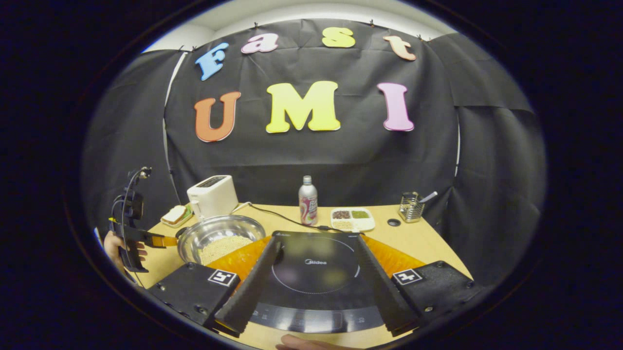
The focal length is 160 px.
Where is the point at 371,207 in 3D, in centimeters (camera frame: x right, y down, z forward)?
(25.9, 14.7, 64.5)

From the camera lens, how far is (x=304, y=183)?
0.522m

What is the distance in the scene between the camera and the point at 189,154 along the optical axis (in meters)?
0.747

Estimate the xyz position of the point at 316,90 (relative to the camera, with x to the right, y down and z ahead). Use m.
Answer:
(0.019, -0.513, 0.681)

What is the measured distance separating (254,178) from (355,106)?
668mm

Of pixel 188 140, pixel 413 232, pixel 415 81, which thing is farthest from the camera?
pixel 188 140

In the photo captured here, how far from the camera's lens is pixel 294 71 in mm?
646

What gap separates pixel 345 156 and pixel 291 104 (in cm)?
40.4

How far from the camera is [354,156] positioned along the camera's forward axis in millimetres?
738

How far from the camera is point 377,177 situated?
2.469 ft

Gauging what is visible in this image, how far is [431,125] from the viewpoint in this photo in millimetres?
618

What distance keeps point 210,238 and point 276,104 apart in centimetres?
72.8

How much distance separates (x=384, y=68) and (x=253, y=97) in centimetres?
74.9

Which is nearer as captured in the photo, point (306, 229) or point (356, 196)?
point (306, 229)

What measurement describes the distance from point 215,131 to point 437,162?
4.143ft

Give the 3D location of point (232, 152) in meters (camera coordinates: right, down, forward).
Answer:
(-0.435, -0.160, 0.755)

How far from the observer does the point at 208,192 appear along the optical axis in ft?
1.557

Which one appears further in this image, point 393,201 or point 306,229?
point 393,201

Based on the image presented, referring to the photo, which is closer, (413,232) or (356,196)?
(413,232)

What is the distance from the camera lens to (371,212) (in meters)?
0.609

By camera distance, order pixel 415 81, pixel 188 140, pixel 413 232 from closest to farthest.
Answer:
1. pixel 413 232
2. pixel 415 81
3. pixel 188 140

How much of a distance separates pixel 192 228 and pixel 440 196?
1.210m

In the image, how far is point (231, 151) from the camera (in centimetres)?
75.3
